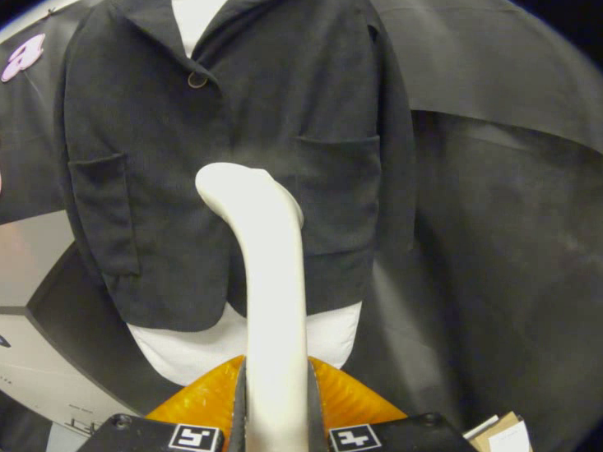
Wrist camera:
distance camera the spot at pixel (359, 257)
Answer: 32.9 cm.
Tell me: the white shirt at (197, 347) or the jacket at (209, 117), which is nearer the camera?
Answer: The jacket.
Work out how far the spot at pixel (183, 285) is from the camera's viewpoint.
Answer: 27.3 cm.
Let me know the depth of the spot at pixel (107, 273).
Answer: 25.4 cm.
Which has the lower depth value, the spot at pixel (187, 312) or the spot at pixel (447, 260)?
Answer: The spot at pixel (187, 312).
Distance of the spot at pixel (187, 312) relative to the white shirt at (197, 347)?
Answer: 8.0 cm.
